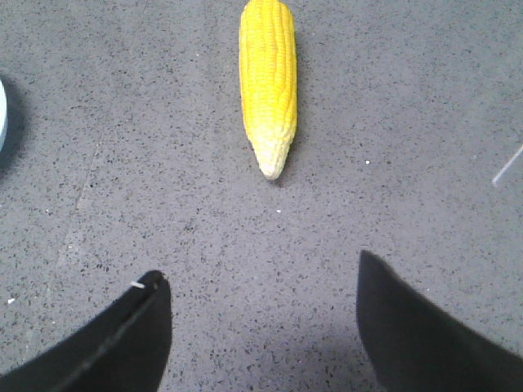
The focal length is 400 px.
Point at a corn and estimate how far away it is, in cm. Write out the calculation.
Location: (267, 44)
Edge pixels: (241, 90), (296, 89)
Span in the image = sqrt((296 - 241)**2 + (90 - 89)**2) = 55 px
Physical span ~ 4.4 cm
Depth = focal length * physical span / span in the image = 400 * 4.4 / 55 = 32.0 cm
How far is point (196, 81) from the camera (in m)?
0.372
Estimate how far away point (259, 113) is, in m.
0.303
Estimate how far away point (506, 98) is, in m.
0.378
